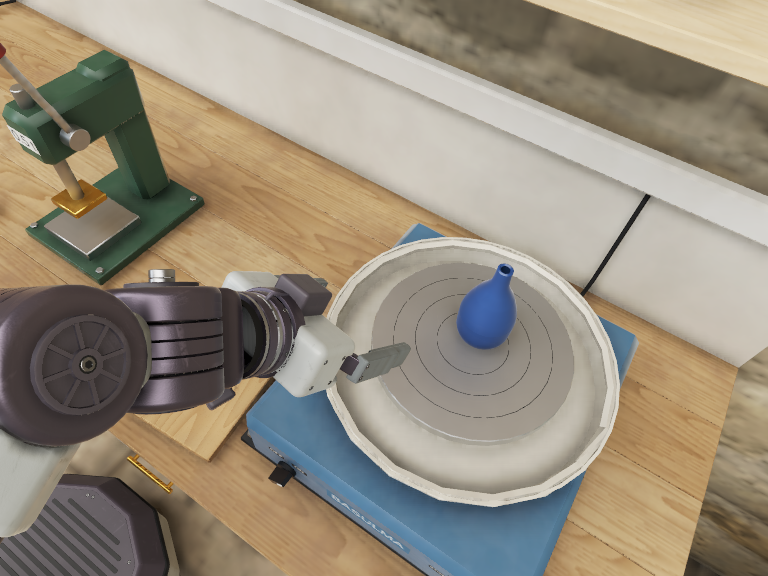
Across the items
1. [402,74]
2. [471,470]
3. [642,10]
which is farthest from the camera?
[402,74]

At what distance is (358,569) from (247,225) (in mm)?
661

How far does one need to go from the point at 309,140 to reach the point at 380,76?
1.024 ft

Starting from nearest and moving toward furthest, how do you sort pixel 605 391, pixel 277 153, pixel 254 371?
pixel 254 371 → pixel 605 391 → pixel 277 153

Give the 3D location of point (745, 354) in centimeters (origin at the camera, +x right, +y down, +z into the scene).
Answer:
(62.6, 11.5, 90.5)

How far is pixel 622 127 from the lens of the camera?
809 mm

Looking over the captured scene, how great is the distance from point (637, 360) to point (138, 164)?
0.978 meters

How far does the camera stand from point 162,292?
0.290 metres

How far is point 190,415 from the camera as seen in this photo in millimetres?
798

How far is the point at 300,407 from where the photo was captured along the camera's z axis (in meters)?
0.710

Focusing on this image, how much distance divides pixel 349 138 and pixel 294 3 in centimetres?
27.0

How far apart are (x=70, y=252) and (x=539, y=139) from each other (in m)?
0.850

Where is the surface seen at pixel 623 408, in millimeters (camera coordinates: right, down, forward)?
(400, 201, 872)

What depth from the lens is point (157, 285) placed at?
0.301 m

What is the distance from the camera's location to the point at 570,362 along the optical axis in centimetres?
71.0

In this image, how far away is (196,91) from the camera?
1297mm

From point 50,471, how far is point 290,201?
91.1cm

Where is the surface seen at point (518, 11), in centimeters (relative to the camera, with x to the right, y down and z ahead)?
(19.9, -40.9, 77.3)

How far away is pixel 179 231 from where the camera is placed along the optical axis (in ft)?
3.391

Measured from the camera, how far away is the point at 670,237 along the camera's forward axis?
83.5 cm

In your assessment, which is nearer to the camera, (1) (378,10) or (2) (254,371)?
(2) (254,371)

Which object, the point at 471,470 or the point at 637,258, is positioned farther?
the point at 637,258

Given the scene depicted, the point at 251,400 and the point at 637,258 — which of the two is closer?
the point at 251,400
